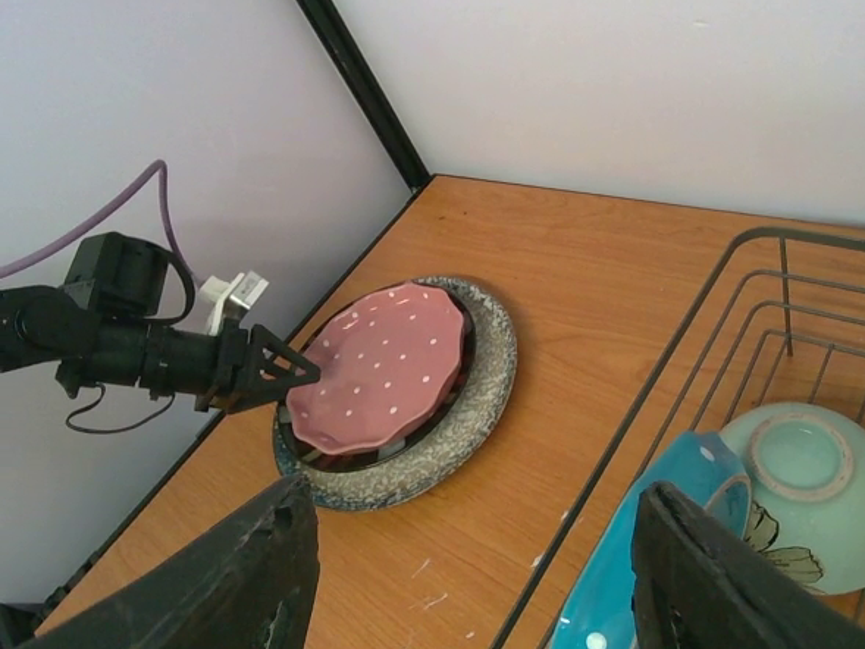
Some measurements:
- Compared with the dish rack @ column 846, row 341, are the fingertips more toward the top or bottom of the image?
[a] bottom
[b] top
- a
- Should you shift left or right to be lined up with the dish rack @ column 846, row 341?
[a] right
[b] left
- a
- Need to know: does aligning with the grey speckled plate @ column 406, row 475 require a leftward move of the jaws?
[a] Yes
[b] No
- a
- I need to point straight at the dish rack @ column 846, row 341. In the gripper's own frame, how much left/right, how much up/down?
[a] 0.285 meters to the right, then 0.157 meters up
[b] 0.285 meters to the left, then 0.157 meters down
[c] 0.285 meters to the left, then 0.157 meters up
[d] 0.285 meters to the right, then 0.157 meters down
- d
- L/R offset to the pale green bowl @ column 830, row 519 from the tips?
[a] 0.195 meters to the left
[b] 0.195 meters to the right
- b
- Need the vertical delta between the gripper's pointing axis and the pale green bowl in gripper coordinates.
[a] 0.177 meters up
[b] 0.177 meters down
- b
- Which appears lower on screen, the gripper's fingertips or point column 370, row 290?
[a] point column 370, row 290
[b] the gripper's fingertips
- b
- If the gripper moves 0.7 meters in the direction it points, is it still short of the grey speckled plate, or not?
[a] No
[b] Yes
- a
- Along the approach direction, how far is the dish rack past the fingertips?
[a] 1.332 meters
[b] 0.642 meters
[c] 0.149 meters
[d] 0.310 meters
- d
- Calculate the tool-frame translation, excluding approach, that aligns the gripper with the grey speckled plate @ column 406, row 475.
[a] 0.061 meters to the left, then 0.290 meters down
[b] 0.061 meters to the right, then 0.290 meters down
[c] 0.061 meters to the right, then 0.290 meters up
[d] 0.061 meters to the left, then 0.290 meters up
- a
